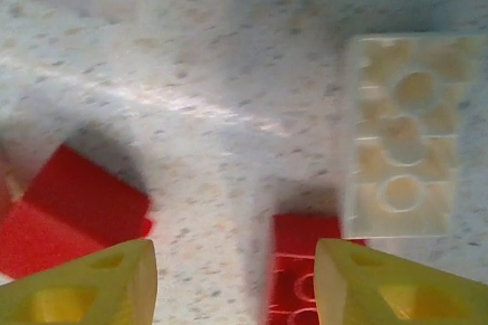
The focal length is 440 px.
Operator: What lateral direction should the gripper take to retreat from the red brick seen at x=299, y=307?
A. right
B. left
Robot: B
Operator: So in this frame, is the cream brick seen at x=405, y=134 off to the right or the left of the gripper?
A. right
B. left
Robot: A
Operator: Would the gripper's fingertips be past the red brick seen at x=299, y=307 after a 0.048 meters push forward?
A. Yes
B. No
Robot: A
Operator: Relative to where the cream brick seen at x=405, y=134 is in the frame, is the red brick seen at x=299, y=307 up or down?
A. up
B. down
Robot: B
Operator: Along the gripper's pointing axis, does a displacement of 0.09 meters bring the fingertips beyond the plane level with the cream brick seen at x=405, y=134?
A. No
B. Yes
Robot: B
